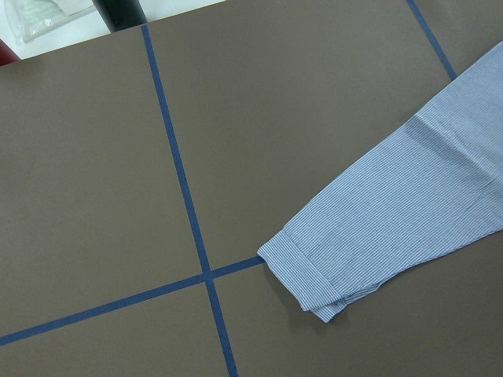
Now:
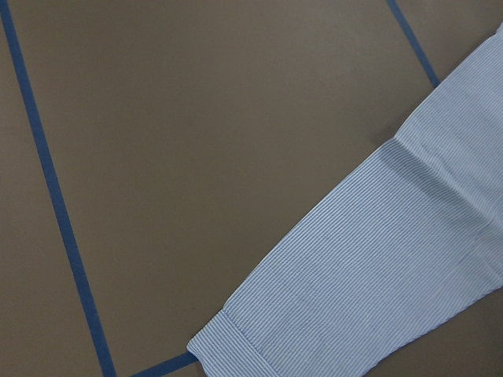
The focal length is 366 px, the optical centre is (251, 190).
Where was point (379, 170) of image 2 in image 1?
[404, 139]
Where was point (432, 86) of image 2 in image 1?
[450, 79]
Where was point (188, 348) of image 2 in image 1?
[258, 252]
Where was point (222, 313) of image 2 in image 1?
[282, 232]
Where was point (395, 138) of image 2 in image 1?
[417, 116]
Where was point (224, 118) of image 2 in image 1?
[288, 102]
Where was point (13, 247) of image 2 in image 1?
[148, 181]
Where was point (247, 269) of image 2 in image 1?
[301, 203]
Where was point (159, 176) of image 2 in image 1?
[243, 140]
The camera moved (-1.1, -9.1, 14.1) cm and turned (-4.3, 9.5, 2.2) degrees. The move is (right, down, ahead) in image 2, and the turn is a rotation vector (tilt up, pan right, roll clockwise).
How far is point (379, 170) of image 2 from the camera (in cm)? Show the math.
Match in image 1: (404, 139)
Lens distortion: small
With the camera's turn undone = (404, 139) rotated by (4.3, -9.5, -2.2) degrees = (336, 110)
Shift in y = 110 − 170 = -60 px
Pixels from centre = 110 − 190 = -80 px
Depth = (focal length × move down − pixels from centre × move ahead) / shift = (366 × (-9.1) − (-80) × 14.1) / (-60) = (-3330.6 − (-1128)) / (-60) = -2202.6 / (-60) = 36.7 cm
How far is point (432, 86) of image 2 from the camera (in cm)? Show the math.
Match in image 1: (450, 79)
Lens distortion: small
With the camera's turn undone = (450, 79) rotated by (4.3, -9.5, -2.2) degrees = (377, 51)
Shift in x = 377 − 432 = -55 px
Pixels from centre = 377 − 251 = 126 px
Depth = (focal length × move right − pixels from centre × move ahead) / shift = (366 × (-1.1) − 126 × 14.1) / (-55) = (-402.6 − 1776.6) / (-55) = -2179.2 / (-55) = 39.6 cm
